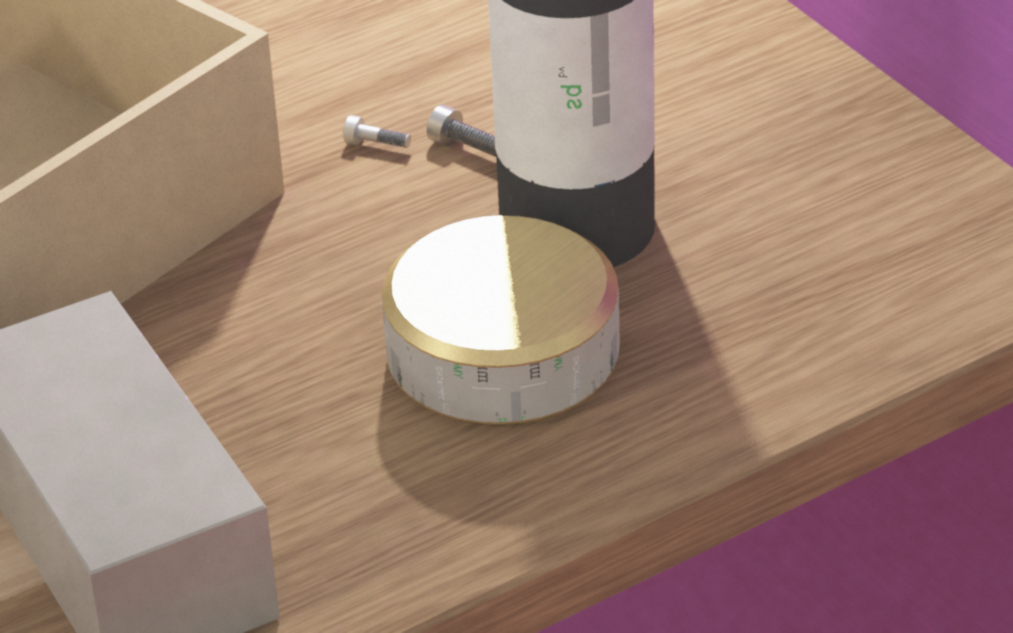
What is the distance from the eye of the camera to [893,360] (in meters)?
1.096

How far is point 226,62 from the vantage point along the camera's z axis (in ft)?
3.705

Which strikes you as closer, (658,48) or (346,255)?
(346,255)

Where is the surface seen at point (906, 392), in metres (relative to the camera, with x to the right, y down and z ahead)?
(0.143, 0.027, 1.082)

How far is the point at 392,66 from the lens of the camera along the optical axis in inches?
49.39

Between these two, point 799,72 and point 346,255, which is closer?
point 346,255

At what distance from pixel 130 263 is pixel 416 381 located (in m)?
0.130

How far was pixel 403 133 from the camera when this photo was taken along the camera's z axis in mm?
1204

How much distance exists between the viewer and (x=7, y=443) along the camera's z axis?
100.1 centimetres

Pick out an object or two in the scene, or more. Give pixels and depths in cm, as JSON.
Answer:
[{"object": "can", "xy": [501, 320], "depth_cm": 106.7}]

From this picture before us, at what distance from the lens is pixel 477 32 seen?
50.07 inches

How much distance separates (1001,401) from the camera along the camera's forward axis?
111.4 centimetres

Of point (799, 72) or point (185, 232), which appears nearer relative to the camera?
point (185, 232)

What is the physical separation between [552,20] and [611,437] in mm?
149

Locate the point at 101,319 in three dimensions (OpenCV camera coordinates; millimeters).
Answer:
(-140, 1, 1049)

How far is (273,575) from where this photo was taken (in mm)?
991

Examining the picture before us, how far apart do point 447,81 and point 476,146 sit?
0.057m

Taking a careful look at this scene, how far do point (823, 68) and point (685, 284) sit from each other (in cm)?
15.3
